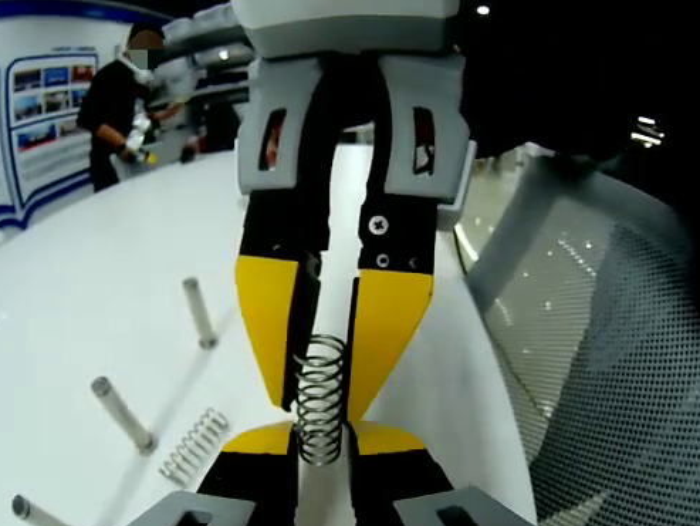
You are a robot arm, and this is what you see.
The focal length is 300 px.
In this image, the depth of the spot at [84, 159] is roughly 152.4 cm.
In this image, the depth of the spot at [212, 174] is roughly 88.4 cm.
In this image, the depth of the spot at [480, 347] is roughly 21.9 cm.
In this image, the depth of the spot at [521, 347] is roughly 23.2 cm.
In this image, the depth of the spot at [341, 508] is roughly 11.1 cm.
